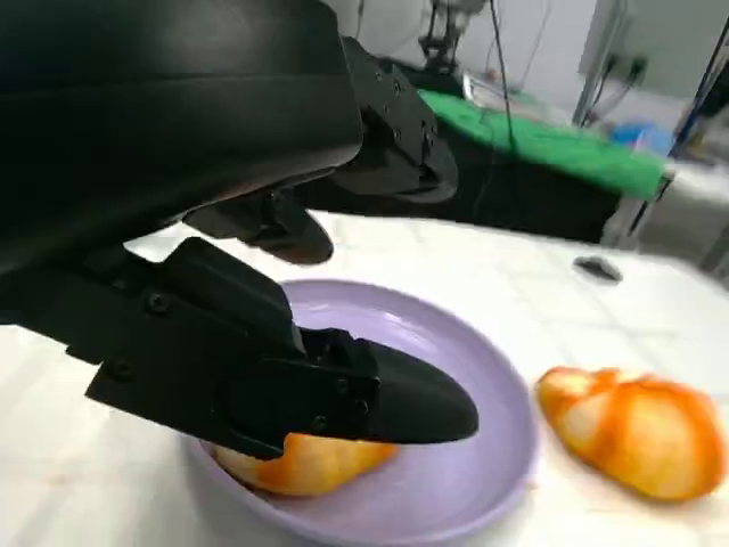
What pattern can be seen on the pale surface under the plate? Tile-like grid lines
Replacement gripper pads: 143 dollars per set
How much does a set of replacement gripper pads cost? A set of replacement gripper pads costs 143 dollars.
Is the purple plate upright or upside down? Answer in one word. Upright
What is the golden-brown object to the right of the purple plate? A bread roll
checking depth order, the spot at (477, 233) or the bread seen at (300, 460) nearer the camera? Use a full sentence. Between the bread seen at (300, 460) and the spot at (477, 233), the nearer to the camera turns out to be the bread seen at (300, 460).
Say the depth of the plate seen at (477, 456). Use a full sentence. The plate seen at (477, 456) appears at a camera distance of 238 mm.
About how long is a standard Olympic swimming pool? A standard Olympic swimming pool is 50 metres long.
